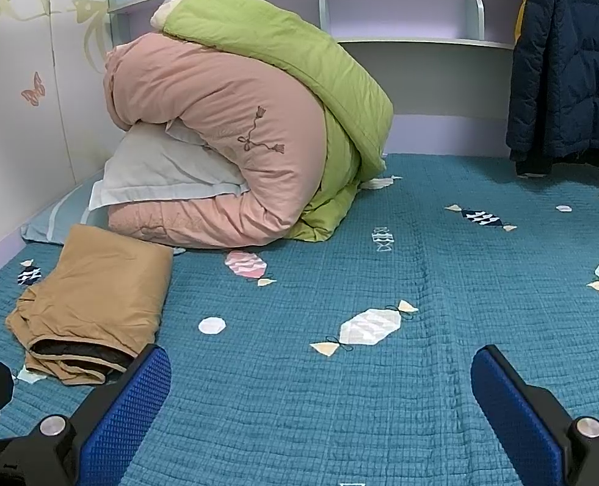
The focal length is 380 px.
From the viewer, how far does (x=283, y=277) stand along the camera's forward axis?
2.157 feet

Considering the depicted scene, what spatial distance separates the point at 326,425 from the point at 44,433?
37.6 centimetres

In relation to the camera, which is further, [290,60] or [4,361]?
[290,60]

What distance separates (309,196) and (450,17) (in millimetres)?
777

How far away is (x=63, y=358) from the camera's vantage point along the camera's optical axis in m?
0.425

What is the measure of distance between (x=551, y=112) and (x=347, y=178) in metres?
0.546

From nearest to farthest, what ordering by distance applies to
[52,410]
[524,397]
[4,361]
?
[524,397] → [52,410] → [4,361]

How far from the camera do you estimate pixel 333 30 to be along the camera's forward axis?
1.025 meters

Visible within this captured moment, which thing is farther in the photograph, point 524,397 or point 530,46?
point 530,46

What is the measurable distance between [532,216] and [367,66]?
26.80 inches

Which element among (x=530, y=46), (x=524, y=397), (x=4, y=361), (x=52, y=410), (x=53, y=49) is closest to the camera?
(x=524, y=397)

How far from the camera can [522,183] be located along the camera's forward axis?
93.0cm

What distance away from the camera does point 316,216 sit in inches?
30.24

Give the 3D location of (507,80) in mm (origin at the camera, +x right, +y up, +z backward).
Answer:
(672, 533, -1007)

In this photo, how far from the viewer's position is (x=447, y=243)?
27.73 inches

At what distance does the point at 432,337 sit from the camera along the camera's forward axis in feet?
1.611

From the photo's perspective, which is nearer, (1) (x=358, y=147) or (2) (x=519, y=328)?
(2) (x=519, y=328)

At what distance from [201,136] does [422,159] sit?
0.737m

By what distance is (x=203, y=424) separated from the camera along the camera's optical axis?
1.302 ft

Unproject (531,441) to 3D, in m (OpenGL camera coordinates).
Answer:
(0.050, -0.044, -0.062)

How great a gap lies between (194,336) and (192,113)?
0.423m

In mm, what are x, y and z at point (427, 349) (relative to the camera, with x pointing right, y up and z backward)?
(173, -145, -477)

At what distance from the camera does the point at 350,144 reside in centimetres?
78.4
